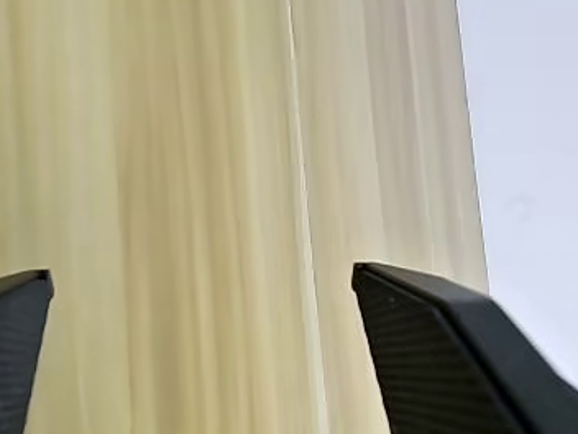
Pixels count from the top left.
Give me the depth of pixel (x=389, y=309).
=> ~87 mm.
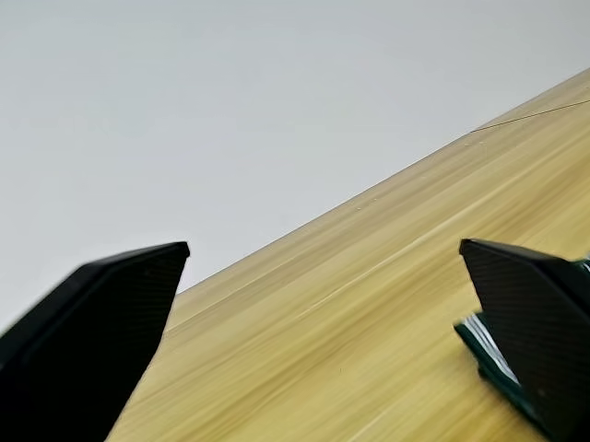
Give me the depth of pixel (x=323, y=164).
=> ~711 mm.
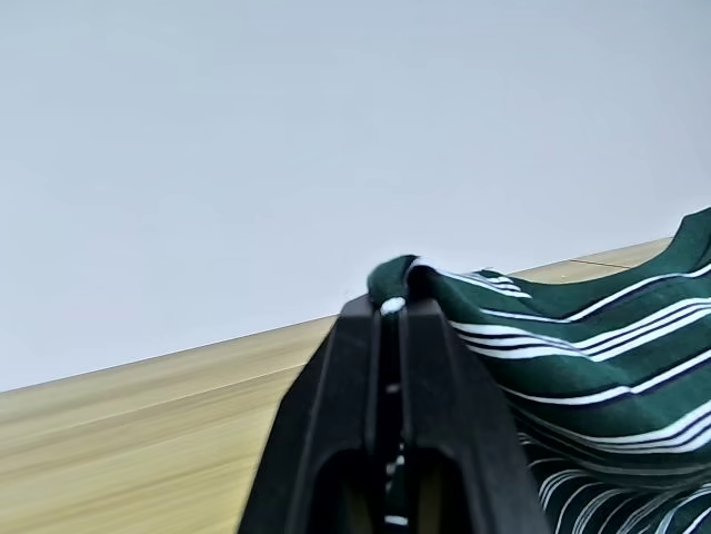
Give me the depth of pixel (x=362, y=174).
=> ~710 mm.
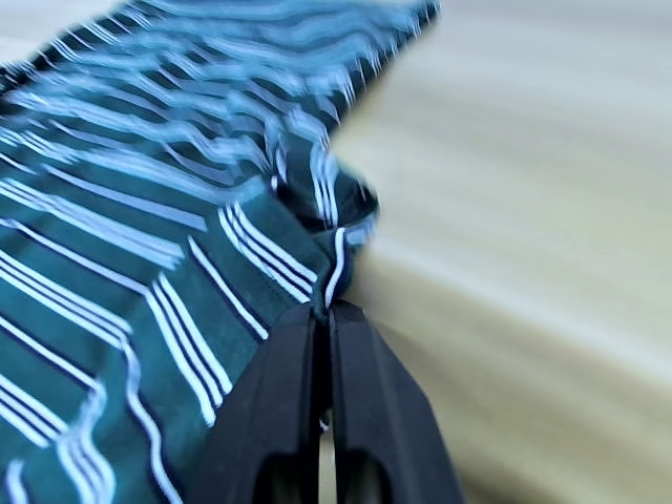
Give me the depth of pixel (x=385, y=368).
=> ~68 mm.
